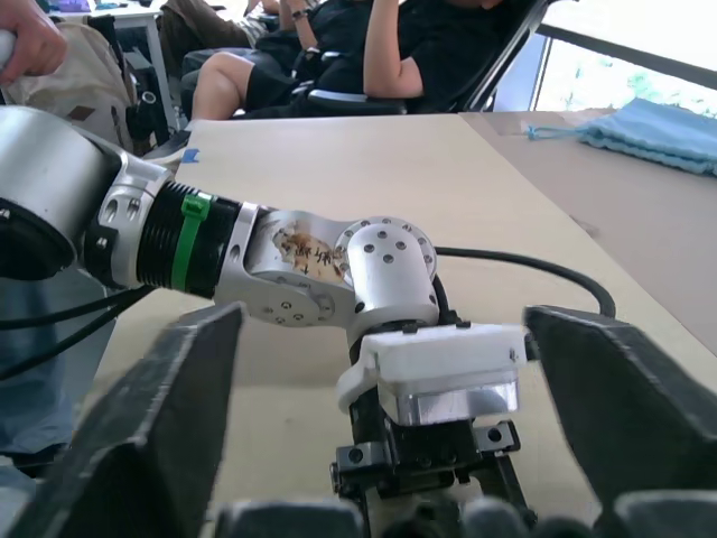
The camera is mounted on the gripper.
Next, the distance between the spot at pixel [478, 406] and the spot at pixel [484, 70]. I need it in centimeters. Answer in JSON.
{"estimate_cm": 114.6}
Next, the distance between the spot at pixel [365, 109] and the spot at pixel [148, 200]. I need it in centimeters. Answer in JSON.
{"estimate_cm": 93.5}
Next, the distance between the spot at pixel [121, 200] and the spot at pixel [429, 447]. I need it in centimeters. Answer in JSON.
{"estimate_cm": 17.6}
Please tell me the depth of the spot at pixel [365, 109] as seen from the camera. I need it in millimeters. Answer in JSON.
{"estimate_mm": 1065}
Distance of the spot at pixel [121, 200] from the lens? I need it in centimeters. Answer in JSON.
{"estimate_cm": 20.5}
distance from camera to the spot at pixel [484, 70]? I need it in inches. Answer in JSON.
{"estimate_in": 43.4}
